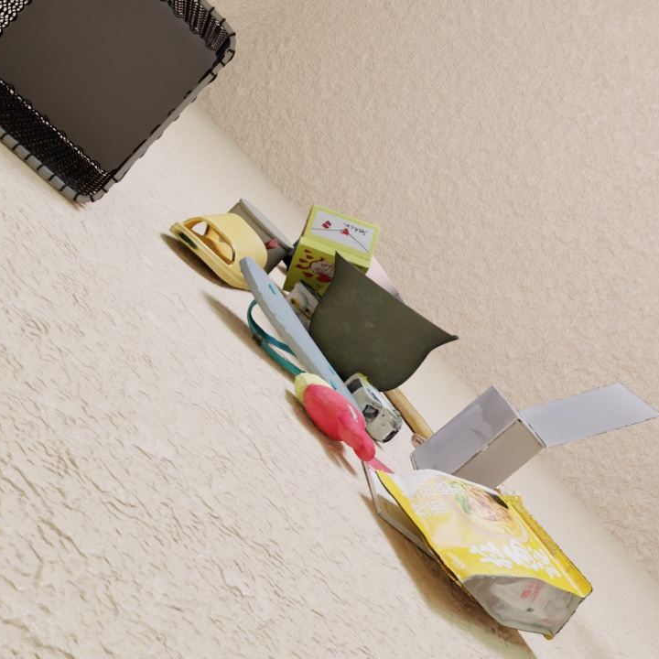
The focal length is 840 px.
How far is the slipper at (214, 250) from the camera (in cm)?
120.0
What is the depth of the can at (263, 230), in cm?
145.0
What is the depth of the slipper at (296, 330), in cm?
105.4
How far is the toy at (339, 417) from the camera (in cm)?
94.5
